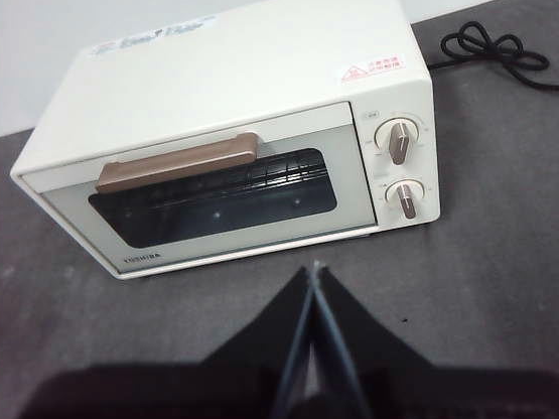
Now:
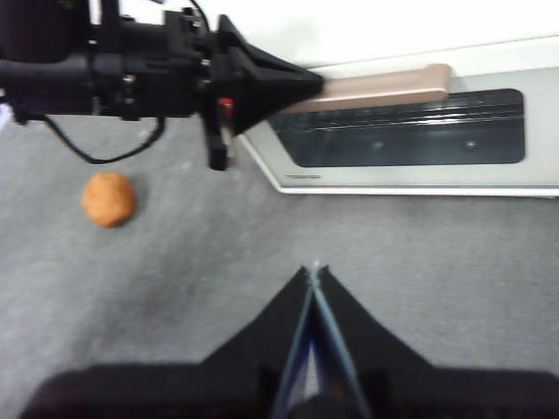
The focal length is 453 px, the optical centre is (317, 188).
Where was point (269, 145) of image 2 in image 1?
[100, 232]
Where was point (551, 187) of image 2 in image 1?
[364, 227]
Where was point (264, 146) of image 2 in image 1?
[95, 235]
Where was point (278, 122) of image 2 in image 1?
[106, 206]
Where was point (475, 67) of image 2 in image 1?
[277, 134]
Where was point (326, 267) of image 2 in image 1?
[178, 345]
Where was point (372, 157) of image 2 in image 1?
[211, 227]
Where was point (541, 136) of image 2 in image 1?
[343, 185]
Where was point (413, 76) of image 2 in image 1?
[226, 146]
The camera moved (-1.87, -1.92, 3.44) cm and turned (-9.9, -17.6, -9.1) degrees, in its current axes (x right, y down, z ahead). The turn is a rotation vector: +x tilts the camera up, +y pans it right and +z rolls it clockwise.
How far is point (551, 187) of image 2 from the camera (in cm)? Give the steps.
Match in image 1: (364, 227)
Lens distortion: small
Corrected for the turn = (364, 227) rotated by (9.9, 17.6, 9.1) degrees = (513, 168)
Shift in x = 513 - 551 = -38 px
Pixels from centre = 513 - 317 = 196 px
Depth = (focal length * move right - pixels from centre * move ahead) / shift = (453 * (-1.87) - 196 * 3.44) / (-38) = (-847.11 - 674.24) / (-38) = -1521.35 / (-38) = 40.0 cm
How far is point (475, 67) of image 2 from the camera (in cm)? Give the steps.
Match in image 1: (277, 134)
Lens distortion: small
Corrected for the turn = (277, 134) rotated by (9.9, 17.6, 9.1) degrees = (435, 55)
Shift in x = 435 - 475 = -40 px
Pixels from centre = 435 - 317 = 118 px
Depth = (focal length * move right - pixels from centre * move ahead) / shift = (453 * (-1.87) - 118 * 3.44) / (-40) = (-847.11 - 405.92) / (-40) = -1253.03 / (-40) = 31.3 cm
